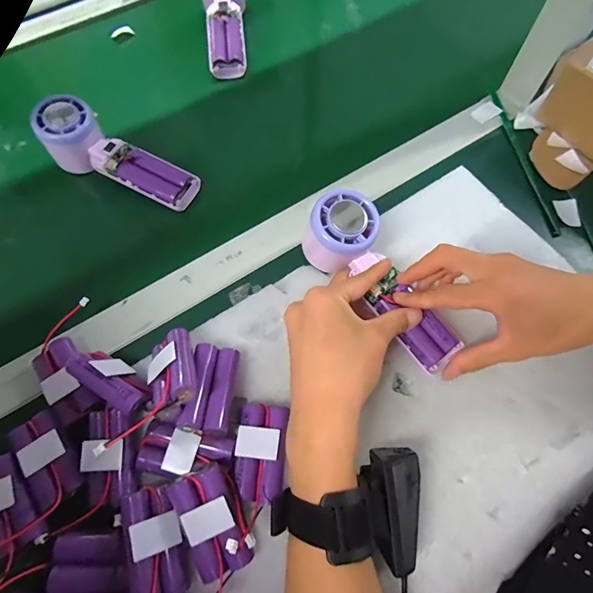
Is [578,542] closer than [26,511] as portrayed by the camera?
Yes

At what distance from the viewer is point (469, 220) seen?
1.227 feet

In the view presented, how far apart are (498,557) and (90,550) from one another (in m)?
0.276

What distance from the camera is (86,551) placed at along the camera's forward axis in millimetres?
261

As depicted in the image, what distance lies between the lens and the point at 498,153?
0.411m

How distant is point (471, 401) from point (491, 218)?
17.9cm

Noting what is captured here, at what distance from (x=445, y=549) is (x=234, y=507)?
0.489 ft

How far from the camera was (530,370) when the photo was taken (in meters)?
0.313

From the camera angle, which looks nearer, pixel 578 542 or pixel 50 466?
pixel 578 542

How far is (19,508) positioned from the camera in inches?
10.66

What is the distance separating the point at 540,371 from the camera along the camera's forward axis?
1.024ft

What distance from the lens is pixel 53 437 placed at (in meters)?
0.290

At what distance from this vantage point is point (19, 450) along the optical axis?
0.937 feet

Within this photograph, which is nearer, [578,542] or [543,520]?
[578,542]

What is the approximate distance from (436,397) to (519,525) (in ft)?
0.322

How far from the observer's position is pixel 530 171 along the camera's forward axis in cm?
40.1

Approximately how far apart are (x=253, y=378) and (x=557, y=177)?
1.211 feet

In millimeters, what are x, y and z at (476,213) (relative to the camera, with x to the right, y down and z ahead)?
(176, -81, 375)

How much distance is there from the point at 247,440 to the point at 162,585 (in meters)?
0.101

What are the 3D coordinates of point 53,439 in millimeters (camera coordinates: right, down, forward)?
(-182, 108, 289)

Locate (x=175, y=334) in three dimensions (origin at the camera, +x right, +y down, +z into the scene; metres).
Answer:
(-0.096, 0.030, 0.304)
